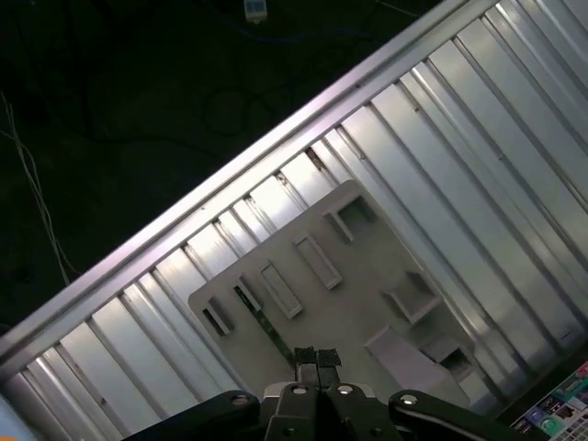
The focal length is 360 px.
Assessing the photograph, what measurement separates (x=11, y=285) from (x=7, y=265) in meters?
0.066

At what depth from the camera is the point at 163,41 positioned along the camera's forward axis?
46.89 inches

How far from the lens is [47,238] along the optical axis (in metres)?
1.166

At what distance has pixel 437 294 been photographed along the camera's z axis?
1.070 ft

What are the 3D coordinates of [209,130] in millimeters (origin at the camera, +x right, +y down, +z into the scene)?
(-278, -308, 1189)

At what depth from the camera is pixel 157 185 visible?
1178 millimetres

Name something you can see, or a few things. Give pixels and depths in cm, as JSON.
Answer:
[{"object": "ribbed metal desk", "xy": [477, 138], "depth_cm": 37.9}, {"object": "grey fixture tray", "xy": [367, 275], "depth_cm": 36.1}]

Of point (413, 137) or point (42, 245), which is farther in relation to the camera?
point (42, 245)

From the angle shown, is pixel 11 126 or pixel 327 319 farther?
pixel 11 126

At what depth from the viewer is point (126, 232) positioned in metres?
1.169

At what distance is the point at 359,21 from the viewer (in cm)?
122.5

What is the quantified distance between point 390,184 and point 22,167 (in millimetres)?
1275

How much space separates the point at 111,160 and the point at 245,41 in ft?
1.939

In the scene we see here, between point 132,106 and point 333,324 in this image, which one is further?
point 132,106

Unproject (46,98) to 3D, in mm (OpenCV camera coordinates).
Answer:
(-809, -413, 1174)

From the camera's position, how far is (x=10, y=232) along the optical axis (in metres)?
1.165

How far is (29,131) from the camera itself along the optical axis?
117.2 cm

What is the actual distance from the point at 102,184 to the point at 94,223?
0.131m
